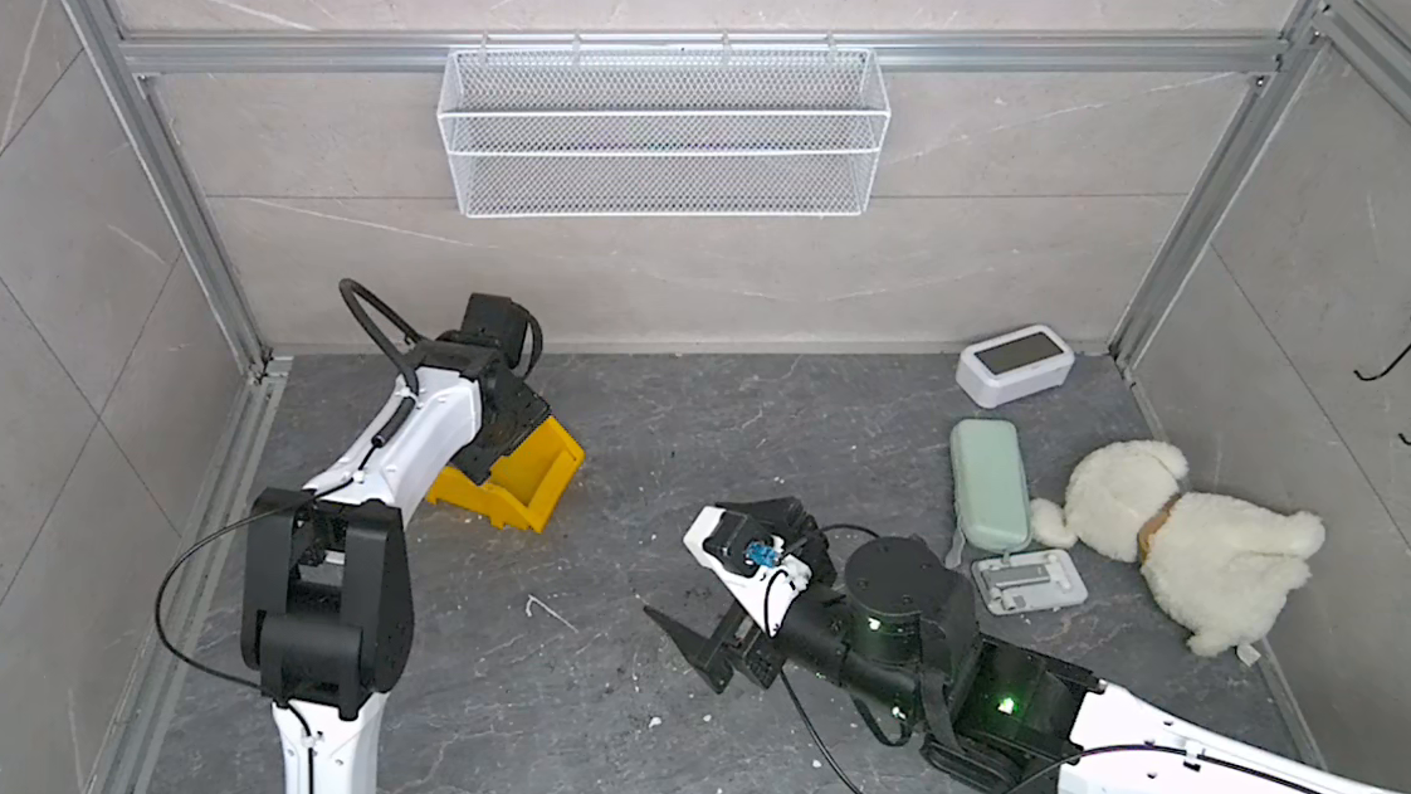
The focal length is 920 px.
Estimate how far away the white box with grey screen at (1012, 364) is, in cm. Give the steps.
Physical span ≈ 15.6 cm
Opposite edges: (956, 383), (1068, 345)
Apparent span = sqrt((1068 - 956)^2 + (383 - 345)^2) = 118 px
Depth = focal length * physical span / apparent span = 920 * 15.6 / 118 = 121.6 cm
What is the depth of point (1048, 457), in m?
1.13
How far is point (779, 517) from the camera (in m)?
0.65
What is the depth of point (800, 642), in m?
0.61
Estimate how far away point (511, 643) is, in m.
0.97
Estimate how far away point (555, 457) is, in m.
1.07
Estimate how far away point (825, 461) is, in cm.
112.4
